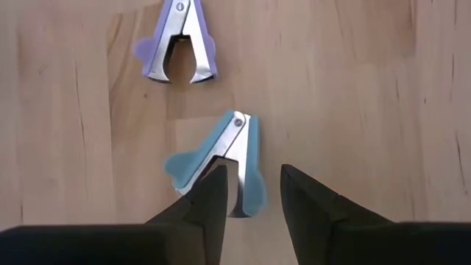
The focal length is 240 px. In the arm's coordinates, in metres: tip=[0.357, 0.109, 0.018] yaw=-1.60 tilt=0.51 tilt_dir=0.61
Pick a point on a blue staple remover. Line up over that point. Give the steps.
Blue staple remover: pixel (221, 157)
Spot straight below the gripper: (263, 171)
Offset right in the picture ≈ -0.021 m
Offset up in the picture ≈ 0.007 m
Picture right, in the arm's axes = (cos(yaw), sin(yaw)) = (cos(-1.60), sin(-1.60)) = (-0.029, -1.000)
Picture up, in the arm's axes = (-sin(yaw), cos(yaw)) = (1.000, -0.029)
Move = offset right * picture right + offset up * picture up = -0.021 * (-0.029, -1.000) + 0.007 * (1.000, -0.029) = (0.008, 0.021) m
Goal = tip + move = (0.357, 0.109) + (0.008, 0.021) = (0.365, 0.130) m
Length of the move = sqrt(0.008^2 + 0.021^2) = 0.022 m
Lined up to begin with (within 0.02 m)? 0.022 >= 0.02, so no
